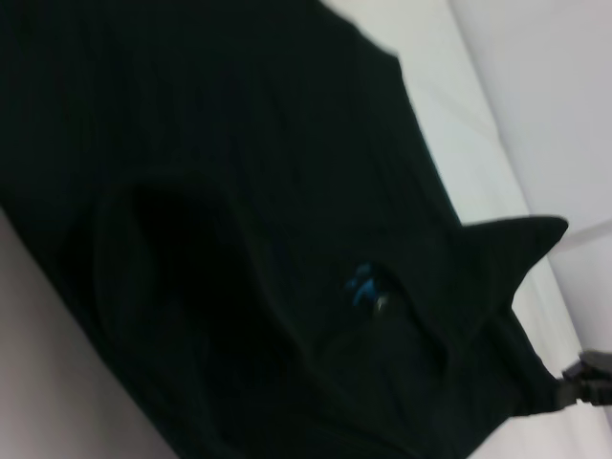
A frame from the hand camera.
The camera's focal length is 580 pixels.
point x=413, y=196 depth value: 51.8 cm.
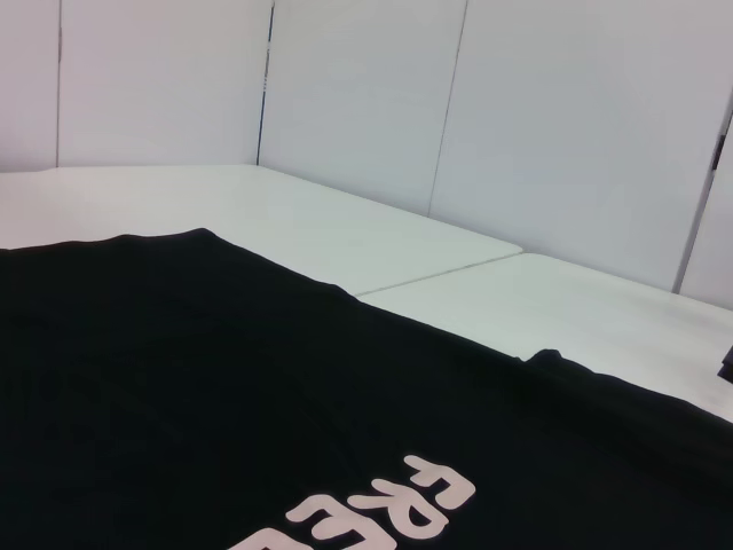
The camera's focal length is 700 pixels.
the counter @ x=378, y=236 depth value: 93.6 cm.
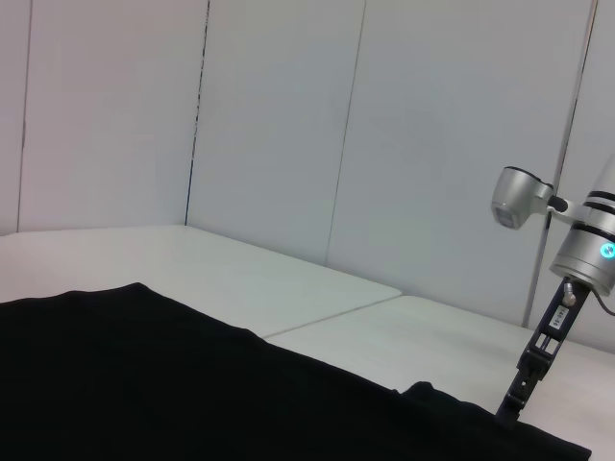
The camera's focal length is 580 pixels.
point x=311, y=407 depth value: 53.7 cm.
